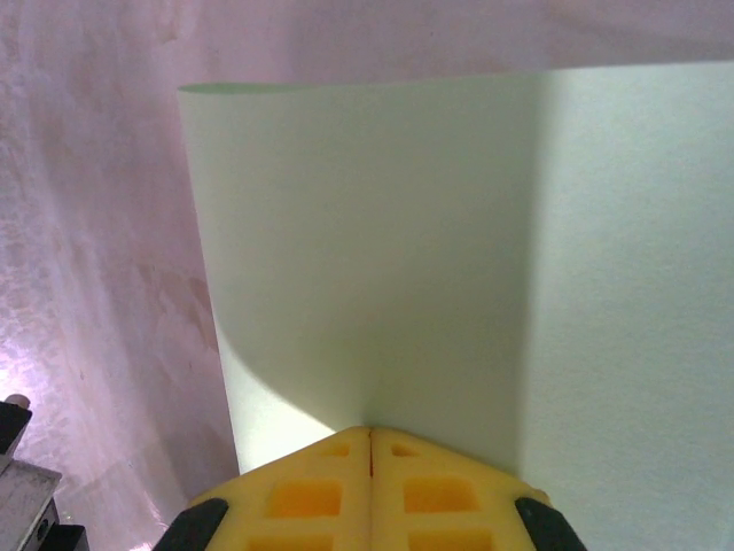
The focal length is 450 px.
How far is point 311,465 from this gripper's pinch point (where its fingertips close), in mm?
23

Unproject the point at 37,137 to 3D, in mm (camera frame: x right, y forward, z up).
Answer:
(-153, 207, 66)

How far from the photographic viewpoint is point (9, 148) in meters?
0.241

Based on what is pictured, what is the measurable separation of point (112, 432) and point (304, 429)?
0.153 meters

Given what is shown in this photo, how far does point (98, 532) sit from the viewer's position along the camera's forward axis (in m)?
0.265

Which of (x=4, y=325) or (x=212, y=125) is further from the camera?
(x=4, y=325)

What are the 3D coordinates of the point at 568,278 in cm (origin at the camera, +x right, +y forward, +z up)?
(2.7, 6.1, 0.0)

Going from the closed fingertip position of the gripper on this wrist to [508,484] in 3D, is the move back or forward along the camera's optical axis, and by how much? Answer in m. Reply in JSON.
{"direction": "back", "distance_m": 0.026}

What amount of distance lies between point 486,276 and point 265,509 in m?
0.047

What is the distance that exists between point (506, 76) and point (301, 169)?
43mm

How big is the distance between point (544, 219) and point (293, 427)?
0.256 ft

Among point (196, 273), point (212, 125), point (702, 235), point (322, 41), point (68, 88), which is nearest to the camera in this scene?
point (702, 235)

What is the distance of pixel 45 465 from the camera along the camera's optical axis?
326 mm

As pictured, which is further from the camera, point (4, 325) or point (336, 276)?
point (4, 325)

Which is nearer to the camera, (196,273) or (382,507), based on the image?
(382,507)

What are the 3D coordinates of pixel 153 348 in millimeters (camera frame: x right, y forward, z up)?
(-77, 162, -25)

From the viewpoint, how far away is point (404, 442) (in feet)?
0.270

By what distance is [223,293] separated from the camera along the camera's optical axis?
0.392 feet

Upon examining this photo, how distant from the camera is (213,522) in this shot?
5.9cm

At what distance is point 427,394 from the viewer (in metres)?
0.080

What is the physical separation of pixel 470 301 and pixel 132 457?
0.629ft

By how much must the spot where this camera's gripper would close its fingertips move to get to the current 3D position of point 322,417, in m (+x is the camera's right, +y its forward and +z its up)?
(-0.011, 0.007, 0.005)

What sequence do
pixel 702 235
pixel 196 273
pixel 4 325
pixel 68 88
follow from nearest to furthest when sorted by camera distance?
pixel 702 235, pixel 196 273, pixel 68 88, pixel 4 325

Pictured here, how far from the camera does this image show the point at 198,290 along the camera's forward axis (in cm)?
13.3

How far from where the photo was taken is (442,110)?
6.7 cm

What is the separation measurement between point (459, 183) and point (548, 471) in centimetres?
4.6

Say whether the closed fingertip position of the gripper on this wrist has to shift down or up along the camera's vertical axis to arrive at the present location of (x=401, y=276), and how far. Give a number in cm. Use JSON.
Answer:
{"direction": "up", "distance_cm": 3.6}
